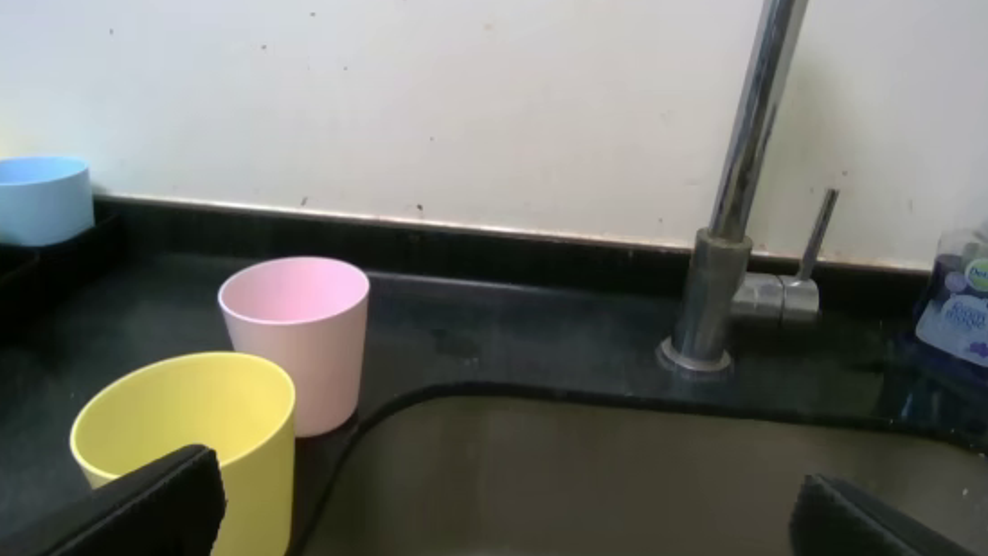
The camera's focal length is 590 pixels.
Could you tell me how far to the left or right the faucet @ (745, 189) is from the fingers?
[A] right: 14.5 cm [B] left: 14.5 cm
A
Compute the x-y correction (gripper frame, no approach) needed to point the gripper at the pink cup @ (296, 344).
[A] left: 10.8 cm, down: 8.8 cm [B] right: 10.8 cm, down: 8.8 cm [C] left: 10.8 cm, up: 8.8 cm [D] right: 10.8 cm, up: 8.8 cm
A
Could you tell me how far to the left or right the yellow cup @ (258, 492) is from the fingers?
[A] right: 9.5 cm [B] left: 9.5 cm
B
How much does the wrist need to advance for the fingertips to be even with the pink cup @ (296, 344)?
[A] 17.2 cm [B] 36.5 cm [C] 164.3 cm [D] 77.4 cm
A
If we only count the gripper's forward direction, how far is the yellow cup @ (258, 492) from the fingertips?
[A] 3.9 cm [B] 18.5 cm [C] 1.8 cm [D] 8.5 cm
D
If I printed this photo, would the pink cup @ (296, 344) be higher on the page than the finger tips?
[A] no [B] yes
B
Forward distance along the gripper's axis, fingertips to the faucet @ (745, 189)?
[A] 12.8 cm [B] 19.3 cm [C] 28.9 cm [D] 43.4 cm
C
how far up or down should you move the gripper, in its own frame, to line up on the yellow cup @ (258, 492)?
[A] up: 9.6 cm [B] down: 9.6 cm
B
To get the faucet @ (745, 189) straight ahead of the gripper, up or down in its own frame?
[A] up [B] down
B
